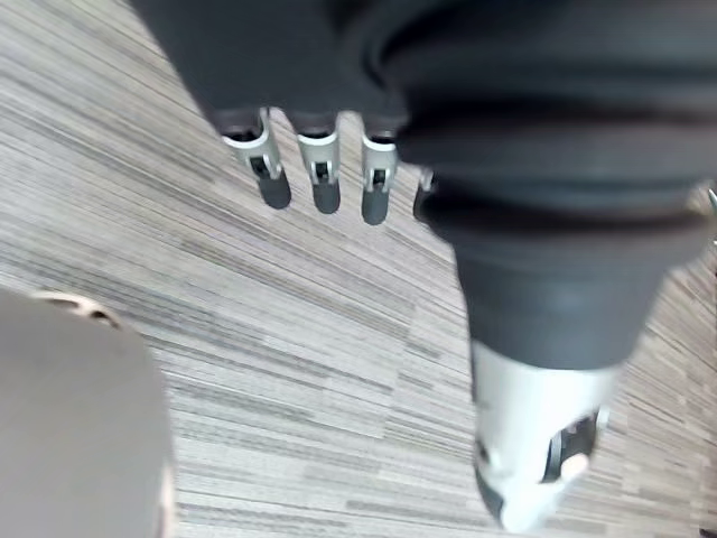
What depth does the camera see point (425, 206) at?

The camera depth at point (425, 206) is 0.073 metres.

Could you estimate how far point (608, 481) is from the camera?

The z-distance from the camera to point (608, 481) is 0.918 metres.

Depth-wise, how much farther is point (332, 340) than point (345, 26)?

The depth of point (332, 340) exceeds that of point (345, 26) by 0.510 metres.

